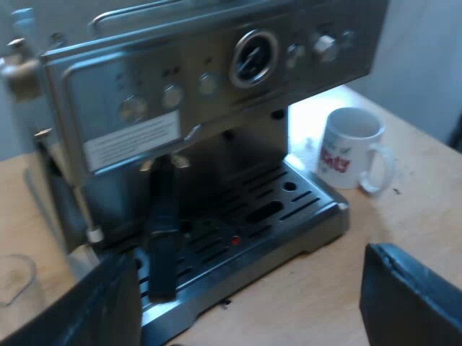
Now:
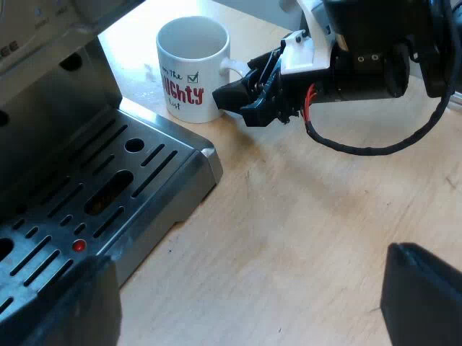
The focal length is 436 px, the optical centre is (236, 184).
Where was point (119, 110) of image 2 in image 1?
[284, 161]
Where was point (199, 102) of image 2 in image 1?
[342, 171]
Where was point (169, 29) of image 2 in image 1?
[338, 113]
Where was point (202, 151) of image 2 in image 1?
[339, 204]
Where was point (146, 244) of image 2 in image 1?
[278, 258]
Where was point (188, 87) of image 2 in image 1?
[337, 157]
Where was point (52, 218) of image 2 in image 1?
[222, 217]
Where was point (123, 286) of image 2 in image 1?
[251, 284]
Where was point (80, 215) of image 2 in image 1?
[241, 221]
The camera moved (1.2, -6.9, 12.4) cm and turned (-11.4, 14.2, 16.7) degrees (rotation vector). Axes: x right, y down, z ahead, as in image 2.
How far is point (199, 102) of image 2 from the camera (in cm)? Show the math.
In image 1: (342, 171)
Lens distortion: small
Without the rotation = (342, 171) rotated by (11.4, -14.2, -16.7) degrees = (214, 70)
Parallax in y = 70 - 102 = -32 px
Pixels from centre = 70 - 184 = -114 px
Depth = (focal length * move down - pixels from centre * move ahead) / parallax = (436 * (-6.9) - (-114) * 12.4) / (-32) = (-3008.4 - (-1413.6)) / (-32) = -1594.8 / (-32) = 49.8 cm
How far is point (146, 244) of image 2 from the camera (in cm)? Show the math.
In image 1: (278, 258)
Lens distortion: small
Without the rotation = (278, 258) rotated by (11.4, -14.2, -16.7) degrees = (177, 172)
Parallax in y = 172 - 244 = -72 px
Pixels from centre = 172 - 184 = -12 px
Depth = (focal length * move down - pixels from centre * move ahead) / parallax = (436 * (-6.9) - (-12) * 12.4) / (-72) = (-3008.4 - (-148.8)) / (-72) = -2859.6 / (-72) = 39.7 cm
